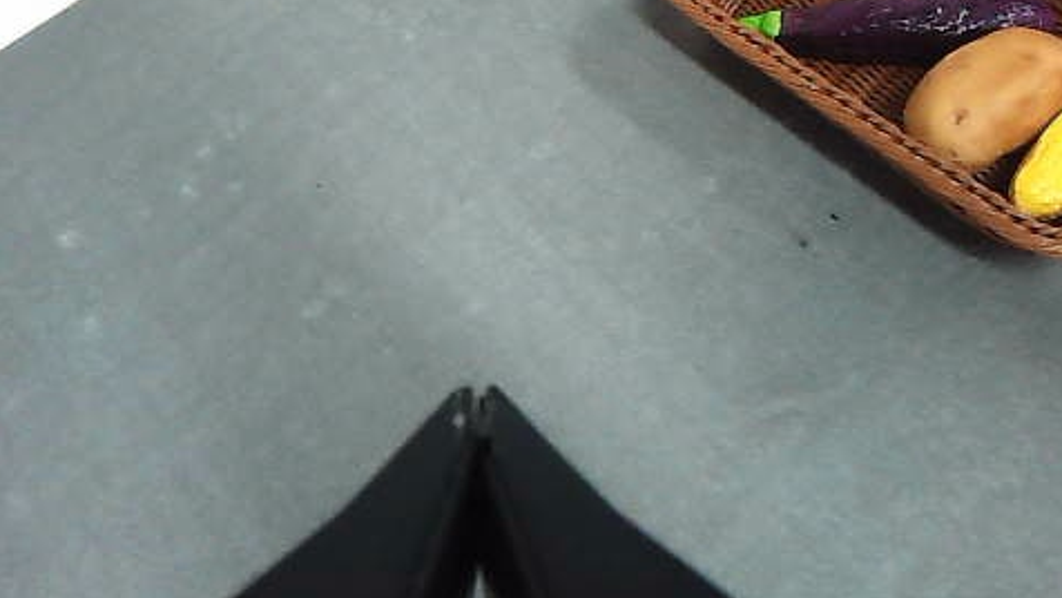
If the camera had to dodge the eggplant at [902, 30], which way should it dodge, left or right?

left

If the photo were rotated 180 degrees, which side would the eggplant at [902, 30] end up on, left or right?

left

